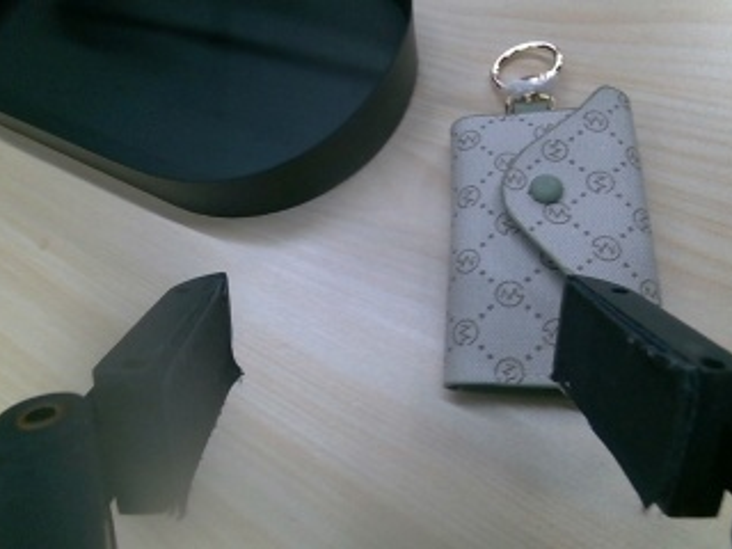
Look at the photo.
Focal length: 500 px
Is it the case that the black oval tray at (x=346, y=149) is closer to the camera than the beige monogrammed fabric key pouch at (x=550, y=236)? No.
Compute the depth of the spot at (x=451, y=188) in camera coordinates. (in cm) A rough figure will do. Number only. 19
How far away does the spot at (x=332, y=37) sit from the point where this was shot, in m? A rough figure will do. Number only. 0.24
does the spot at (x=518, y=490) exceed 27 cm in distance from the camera No.
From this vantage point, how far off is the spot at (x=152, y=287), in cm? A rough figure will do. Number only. 21
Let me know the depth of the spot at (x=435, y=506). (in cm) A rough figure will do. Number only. 16
